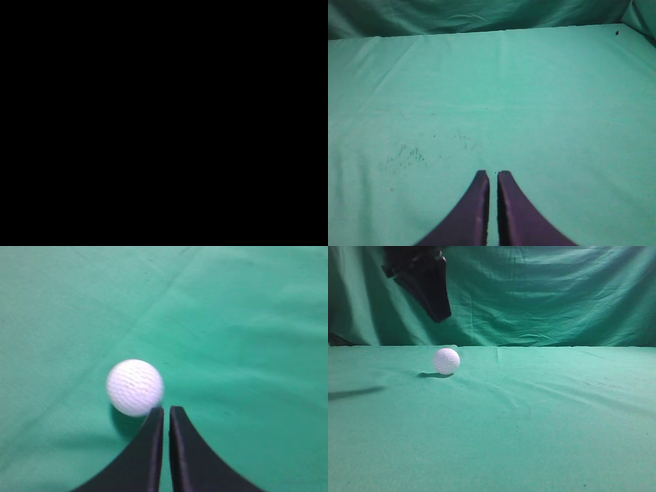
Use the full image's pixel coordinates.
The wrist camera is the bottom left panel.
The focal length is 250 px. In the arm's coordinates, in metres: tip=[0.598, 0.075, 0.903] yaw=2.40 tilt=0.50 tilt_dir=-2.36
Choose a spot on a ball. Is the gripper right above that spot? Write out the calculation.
Ball: pixel (136, 387)
Spot straight below the gripper: (164, 412)
Error right in the image: about -0.020 m
Error up in the image: about 0.019 m
Image right, in the arm's axes = (cos(yaw), sin(yaw)) = (cos(2.40), sin(2.40)) = (-0.737, 0.675)
Image up, in the arm's axes = (-sin(yaw), cos(yaw)) = (-0.675, -0.737)
Move = error right * image right + error up * image up = -0.020 * (-0.737, 0.675) + 0.019 * (-0.675, -0.737) = (0.002, -0.028) m
New position = tip + move = (0.598, 0.075) + (0.002, -0.028) = (0.600, 0.047) m
Distance to move = sqrt(0.002^2 + (-0.028)^2) = 0.028 m
Lined up (within 0.02 m)? 0.028 >= 0.02, so no
